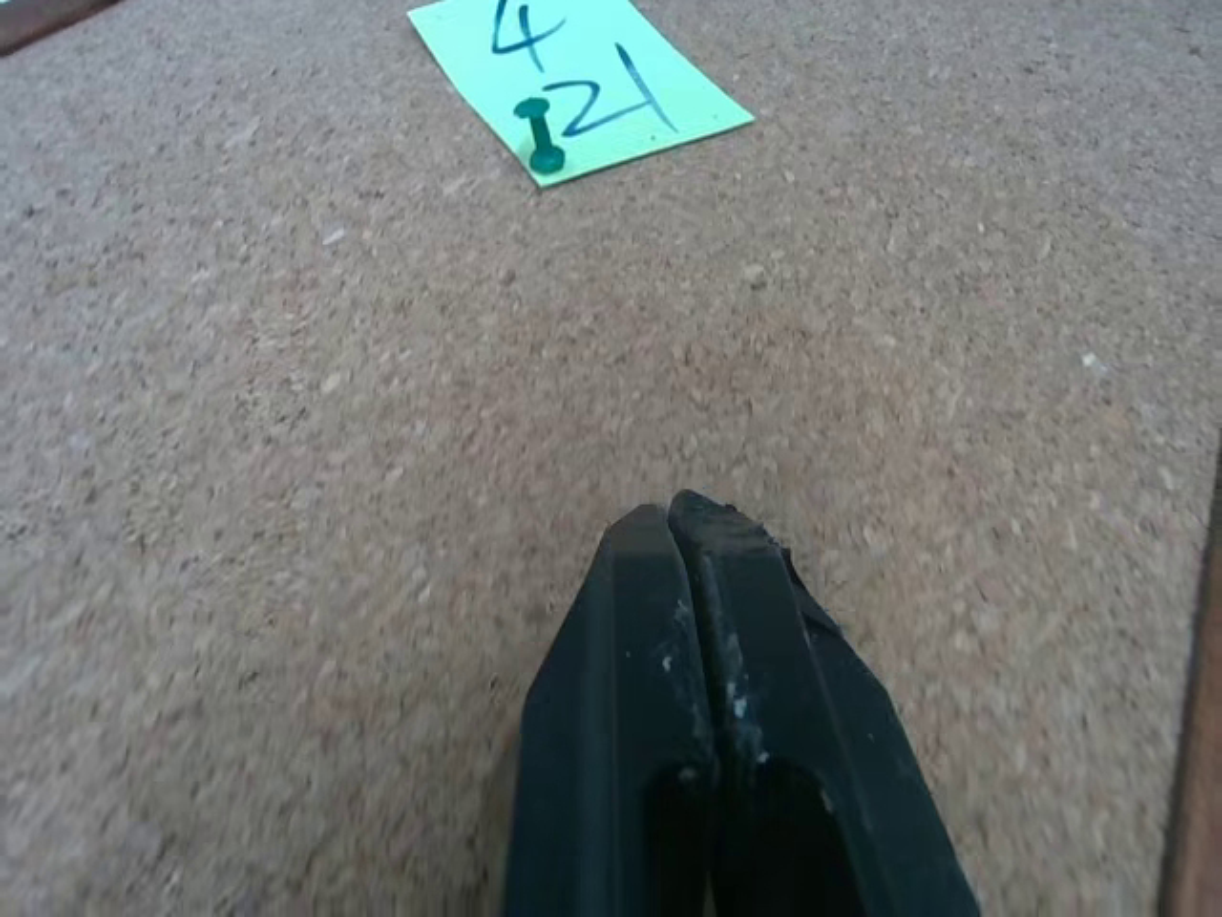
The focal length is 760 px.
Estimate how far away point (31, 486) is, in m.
0.111
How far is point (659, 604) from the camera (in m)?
0.071
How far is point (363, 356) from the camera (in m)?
0.125
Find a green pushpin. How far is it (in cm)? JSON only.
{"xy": [543, 144], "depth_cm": 15.1}
